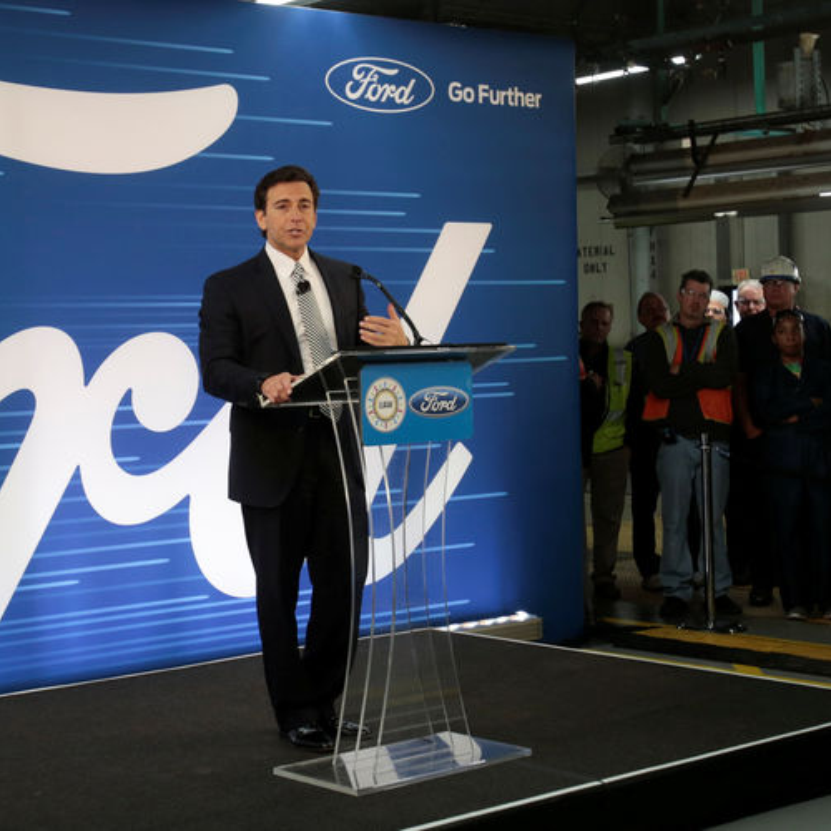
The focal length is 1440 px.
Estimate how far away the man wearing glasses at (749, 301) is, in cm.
788.3
